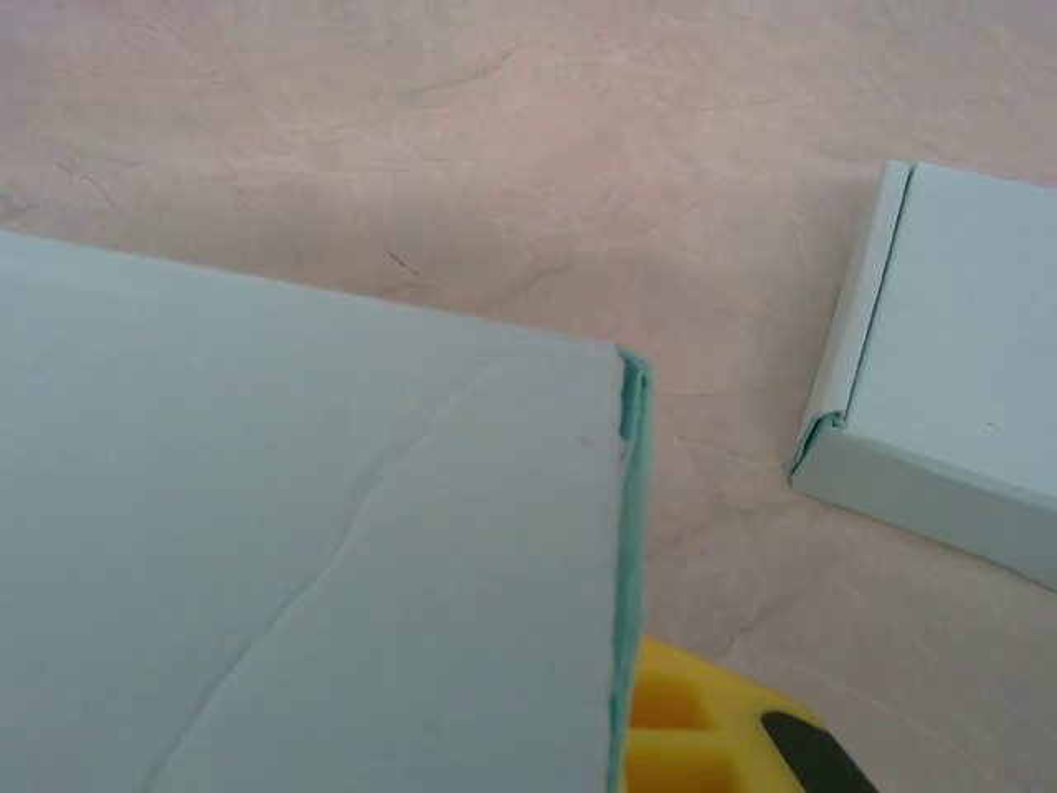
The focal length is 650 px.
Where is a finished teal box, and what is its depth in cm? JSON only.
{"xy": [930, 428], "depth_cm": 16.3}
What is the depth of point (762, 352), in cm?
22.4
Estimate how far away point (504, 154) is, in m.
0.286
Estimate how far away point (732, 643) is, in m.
0.181
